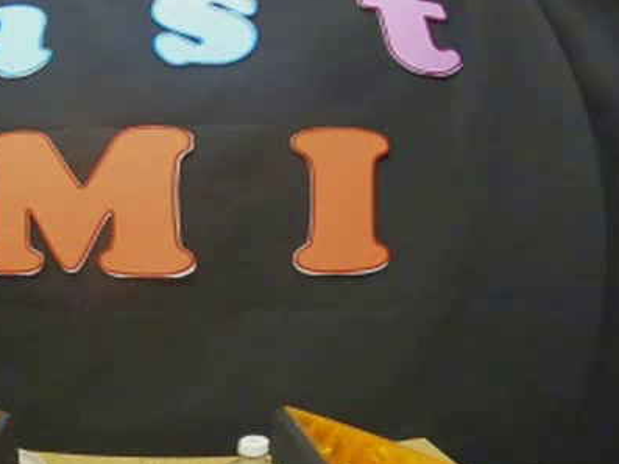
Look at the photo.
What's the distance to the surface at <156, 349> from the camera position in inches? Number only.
27.9
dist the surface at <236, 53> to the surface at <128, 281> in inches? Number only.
16.6
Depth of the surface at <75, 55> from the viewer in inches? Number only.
27.1
